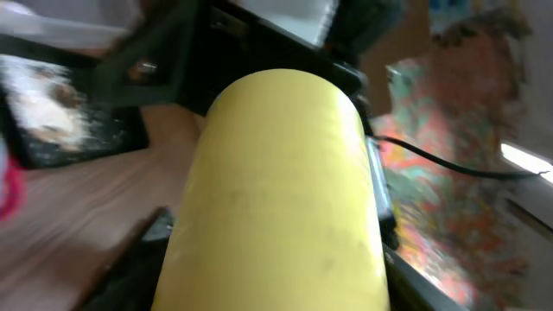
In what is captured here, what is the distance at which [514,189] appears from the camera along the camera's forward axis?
3.14m

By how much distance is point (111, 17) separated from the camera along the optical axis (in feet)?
1.85

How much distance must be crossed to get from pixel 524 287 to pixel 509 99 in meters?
2.33

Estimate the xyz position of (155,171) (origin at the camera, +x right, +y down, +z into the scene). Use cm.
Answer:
(-28.9, 3.6, 66.2)

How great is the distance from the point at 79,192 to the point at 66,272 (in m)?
0.12

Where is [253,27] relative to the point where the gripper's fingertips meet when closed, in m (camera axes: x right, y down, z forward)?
(-0.012, -0.105, 0.058)

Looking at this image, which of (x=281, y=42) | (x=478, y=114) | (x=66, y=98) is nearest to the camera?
(x=281, y=42)

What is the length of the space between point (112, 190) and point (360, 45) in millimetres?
500

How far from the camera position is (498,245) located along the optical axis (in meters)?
3.42

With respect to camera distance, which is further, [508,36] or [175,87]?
[508,36]

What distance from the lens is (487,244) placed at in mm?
3456

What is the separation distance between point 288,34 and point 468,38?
12.545 feet

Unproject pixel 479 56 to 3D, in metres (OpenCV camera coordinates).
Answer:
(2.257, -1.110, 3.082)

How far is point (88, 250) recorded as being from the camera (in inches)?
17.45

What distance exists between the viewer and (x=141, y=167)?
61.8cm

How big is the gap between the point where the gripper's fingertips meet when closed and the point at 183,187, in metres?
0.72

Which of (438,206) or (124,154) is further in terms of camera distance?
(438,206)

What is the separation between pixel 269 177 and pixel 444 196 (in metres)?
4.01

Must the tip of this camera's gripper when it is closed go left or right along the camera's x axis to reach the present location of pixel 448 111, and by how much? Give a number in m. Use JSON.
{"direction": "right", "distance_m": 2.052}

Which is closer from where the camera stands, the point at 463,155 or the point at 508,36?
the point at 508,36

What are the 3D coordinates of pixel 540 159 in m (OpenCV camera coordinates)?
(2.807, 0.032, 2.955)

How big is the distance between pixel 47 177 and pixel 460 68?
384.2cm

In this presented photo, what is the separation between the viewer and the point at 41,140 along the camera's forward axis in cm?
40.9

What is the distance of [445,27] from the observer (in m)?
3.14

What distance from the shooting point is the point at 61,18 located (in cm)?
50.1

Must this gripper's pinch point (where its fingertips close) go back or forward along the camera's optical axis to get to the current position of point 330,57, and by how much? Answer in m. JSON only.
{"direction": "forward", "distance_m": 0.057}

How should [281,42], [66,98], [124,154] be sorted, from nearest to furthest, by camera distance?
[281,42]
[66,98]
[124,154]
